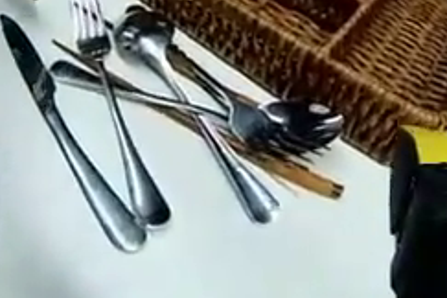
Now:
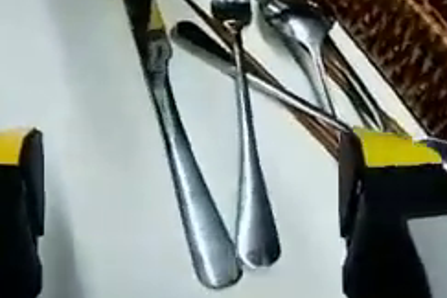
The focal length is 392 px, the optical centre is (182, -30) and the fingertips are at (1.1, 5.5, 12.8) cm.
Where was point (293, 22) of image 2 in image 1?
[143, 41]
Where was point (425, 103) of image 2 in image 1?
[268, 75]
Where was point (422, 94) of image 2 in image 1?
[262, 69]
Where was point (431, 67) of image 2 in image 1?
[260, 45]
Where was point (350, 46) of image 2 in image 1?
[194, 47]
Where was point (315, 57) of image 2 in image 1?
[163, 62]
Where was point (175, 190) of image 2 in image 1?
[79, 184]
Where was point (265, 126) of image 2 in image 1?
[135, 123]
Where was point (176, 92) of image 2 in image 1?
[63, 114]
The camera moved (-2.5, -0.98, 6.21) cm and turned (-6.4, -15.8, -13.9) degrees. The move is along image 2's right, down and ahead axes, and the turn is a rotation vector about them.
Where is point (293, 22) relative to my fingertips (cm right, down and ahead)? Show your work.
Same point in image 1: (143, 41)
Lens distortion: too large to triangulate
Depth by eye ≈ 22.3 cm
Right of the camera ≈ 6.5 cm
Down from the camera ≈ 3.1 cm
From the fingertips = (right, down, depth) - fingertips = (6.5, 3.1, 22.3) - (1.1, 5.5, 12.8) = (5.4, -2.4, 9.5) cm
If I closed now, would that point be between the fingertips? no
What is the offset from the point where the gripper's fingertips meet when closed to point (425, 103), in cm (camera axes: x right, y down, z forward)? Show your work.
Same point in image 1: (268, 75)
Lens distortion: too large to triangulate
Depth by eye ≈ 17.8 cm
Right of the camera ≈ 13.5 cm
Down from the camera ≈ 7.5 cm
From the fingertips = (right, down, depth) - fingertips = (13.5, 7.5, 17.8) - (1.1, 5.5, 12.8) = (12.4, 2.0, 5.0) cm
If I closed now, would that point be between the fingertips? no
